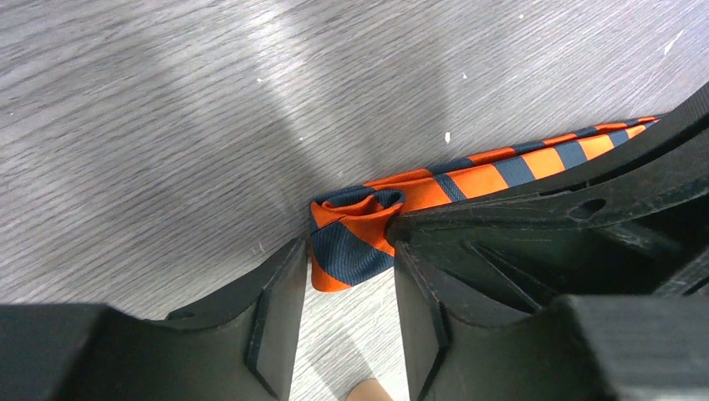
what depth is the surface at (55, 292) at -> It's about 110 millimeters away.
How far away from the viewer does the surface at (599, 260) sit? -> About 106 millimeters from the camera.
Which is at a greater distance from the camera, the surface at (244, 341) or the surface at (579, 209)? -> I think the surface at (579, 209).
